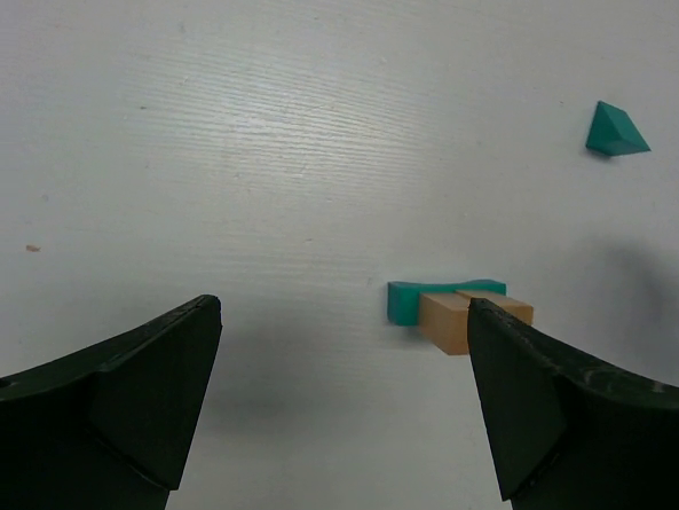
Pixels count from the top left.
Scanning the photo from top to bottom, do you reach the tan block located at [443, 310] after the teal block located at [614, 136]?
Yes.
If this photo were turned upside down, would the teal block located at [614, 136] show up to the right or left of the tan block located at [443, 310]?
Left.
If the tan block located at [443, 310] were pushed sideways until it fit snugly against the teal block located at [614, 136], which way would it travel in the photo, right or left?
Right.
